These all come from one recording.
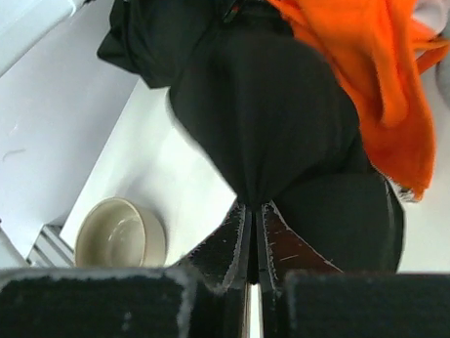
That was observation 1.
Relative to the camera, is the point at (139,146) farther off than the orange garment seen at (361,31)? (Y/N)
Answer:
Y
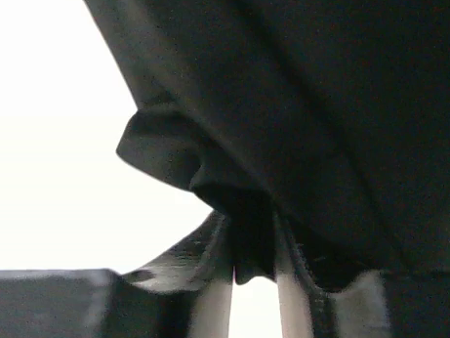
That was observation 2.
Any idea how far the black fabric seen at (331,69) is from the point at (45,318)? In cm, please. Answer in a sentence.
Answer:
The segment joining the black fabric seen at (331,69) and the point at (45,318) has a length of 9.3 centimetres.
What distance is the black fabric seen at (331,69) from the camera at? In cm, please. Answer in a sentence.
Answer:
The range from the camera to the black fabric seen at (331,69) is 10.6 centimetres.
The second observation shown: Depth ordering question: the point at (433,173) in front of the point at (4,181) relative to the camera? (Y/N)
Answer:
Y
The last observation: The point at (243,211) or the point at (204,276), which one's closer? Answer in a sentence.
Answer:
Of the point at (243,211) and the point at (204,276), the one nearer the lens is the point at (204,276).
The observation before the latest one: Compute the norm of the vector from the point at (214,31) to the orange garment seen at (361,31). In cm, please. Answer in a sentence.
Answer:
The distance from the point at (214,31) to the orange garment seen at (361,31) is 18.3 centimetres.
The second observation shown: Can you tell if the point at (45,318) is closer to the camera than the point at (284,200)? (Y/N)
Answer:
Y
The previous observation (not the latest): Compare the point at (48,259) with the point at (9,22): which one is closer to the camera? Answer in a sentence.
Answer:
Between the point at (48,259) and the point at (9,22), the one that comes first in depth is the point at (9,22).
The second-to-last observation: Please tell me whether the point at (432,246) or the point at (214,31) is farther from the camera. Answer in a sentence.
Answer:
Between the point at (432,246) and the point at (214,31), the more distant from the lens is the point at (214,31).
